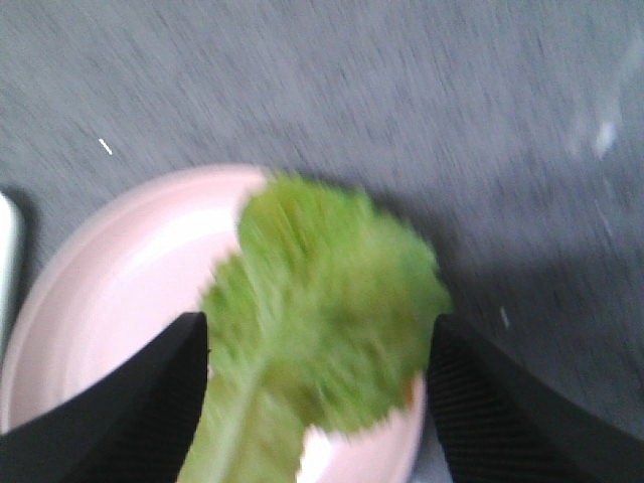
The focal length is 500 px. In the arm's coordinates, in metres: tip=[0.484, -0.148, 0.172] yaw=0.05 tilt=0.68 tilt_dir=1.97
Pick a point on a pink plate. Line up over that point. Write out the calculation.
Pink plate: at (144, 257)
Spot straight below the gripper: (369, 355)
Error right in the image ≈ -0.126 m
Error up in the image ≈ 0.049 m
Image right, in the arm's axes = (cos(yaw), sin(yaw)) = (cos(0.05), sin(0.05)) = (0.999, 0.050)
Image up, in the arm's axes = (-sin(yaw), cos(yaw)) = (-0.050, 0.999)
Move = error right × image right + error up × image up = -0.126 × (0.999, 0.050) + 0.049 × (-0.050, 0.999) = (-0.128, 0.043) m
Goal = tip + move = (0.484, -0.148) + (-0.128, 0.043) = (0.356, -0.105) m
Length of the move = √((-0.128)² + 0.043²) = 0.135 m
Lined up to begin with (within 0.02 m)? 0.135 ≥ 0.02, so no
